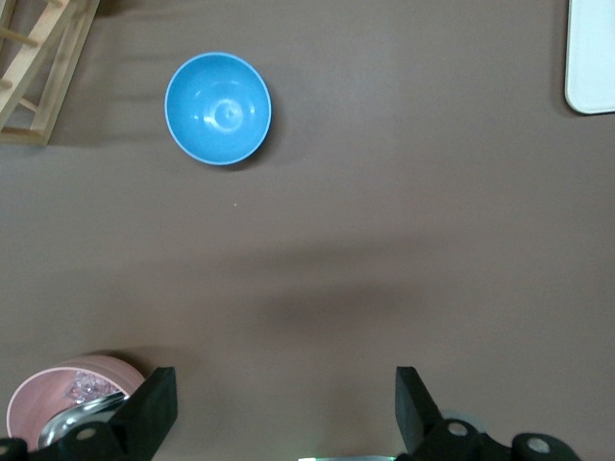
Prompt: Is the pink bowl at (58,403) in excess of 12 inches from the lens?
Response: Yes

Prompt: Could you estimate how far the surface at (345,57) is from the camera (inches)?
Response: About 19.4 inches

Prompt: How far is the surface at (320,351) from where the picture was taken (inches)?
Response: About 22.8 inches

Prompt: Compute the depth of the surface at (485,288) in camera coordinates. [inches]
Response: About 21.6 inches

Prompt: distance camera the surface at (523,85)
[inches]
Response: About 19.3 inches

